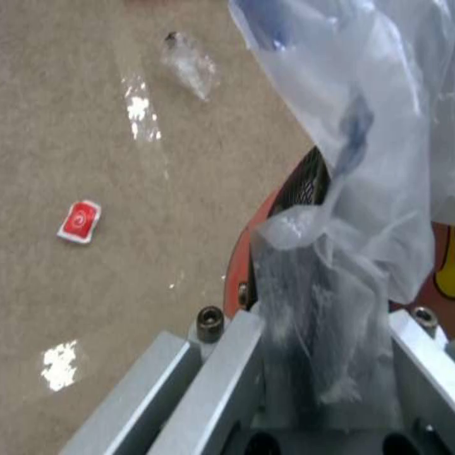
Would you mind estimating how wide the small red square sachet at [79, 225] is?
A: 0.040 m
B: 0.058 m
A: 0.040 m
